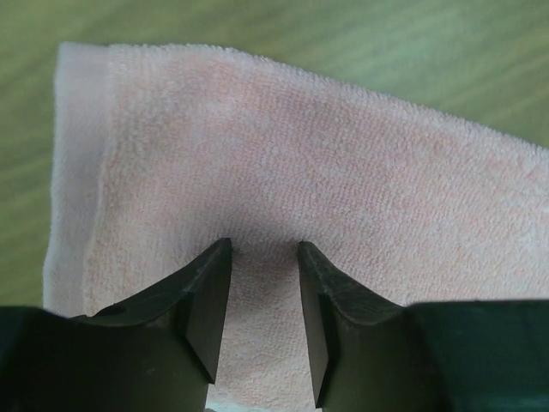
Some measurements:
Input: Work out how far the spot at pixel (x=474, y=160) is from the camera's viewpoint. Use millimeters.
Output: around 148 millimeters
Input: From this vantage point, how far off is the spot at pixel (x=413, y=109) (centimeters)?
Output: around 14.0 centimeters
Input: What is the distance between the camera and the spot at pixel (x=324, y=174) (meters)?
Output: around 0.146 meters
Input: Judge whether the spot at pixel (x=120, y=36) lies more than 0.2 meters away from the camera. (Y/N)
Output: N
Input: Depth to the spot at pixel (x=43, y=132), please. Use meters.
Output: around 0.132 meters
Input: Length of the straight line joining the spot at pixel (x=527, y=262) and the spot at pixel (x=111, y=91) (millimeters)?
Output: around 204 millimeters
